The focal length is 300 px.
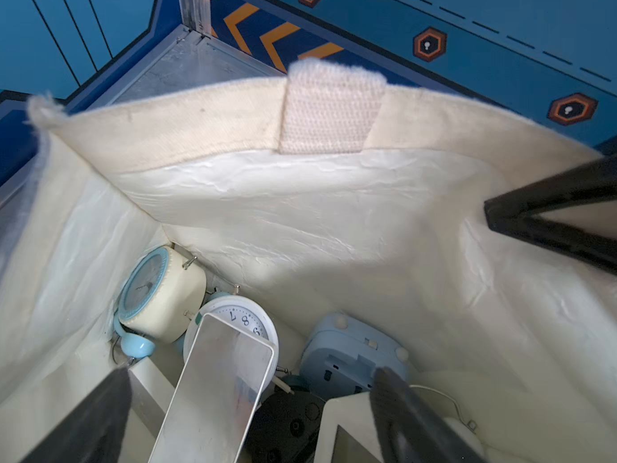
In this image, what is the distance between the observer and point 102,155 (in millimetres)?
92

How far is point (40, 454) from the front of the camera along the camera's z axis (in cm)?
5.5

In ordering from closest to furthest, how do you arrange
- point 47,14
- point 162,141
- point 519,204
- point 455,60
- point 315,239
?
point 162,141 → point 519,204 → point 315,239 → point 47,14 → point 455,60

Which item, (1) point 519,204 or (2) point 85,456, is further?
(1) point 519,204

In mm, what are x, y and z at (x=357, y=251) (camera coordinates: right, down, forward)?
(36, 14, 249)

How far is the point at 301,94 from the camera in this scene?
0.116 metres

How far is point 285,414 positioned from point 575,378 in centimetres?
19.9

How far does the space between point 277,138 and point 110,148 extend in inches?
2.64

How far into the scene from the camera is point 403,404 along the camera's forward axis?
88 mm

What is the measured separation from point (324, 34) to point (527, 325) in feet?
1.581

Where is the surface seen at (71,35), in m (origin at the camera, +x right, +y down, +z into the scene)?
(-0.325, -0.255, 0.349)

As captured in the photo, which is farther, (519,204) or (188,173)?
(519,204)

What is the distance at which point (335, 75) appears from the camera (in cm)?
11.3

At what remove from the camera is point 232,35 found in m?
0.559

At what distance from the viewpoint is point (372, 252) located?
24.3cm

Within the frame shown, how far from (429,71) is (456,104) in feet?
1.392

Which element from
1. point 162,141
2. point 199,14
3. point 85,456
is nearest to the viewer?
point 85,456

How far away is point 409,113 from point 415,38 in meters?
0.411

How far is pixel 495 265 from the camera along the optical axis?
186 mm

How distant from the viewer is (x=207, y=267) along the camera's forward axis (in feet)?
1.084

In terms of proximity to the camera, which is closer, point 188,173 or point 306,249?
point 188,173

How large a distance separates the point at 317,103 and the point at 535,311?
15.1 cm

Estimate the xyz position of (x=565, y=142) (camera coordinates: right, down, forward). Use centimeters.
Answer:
(9.9, -3.4, 13.8)
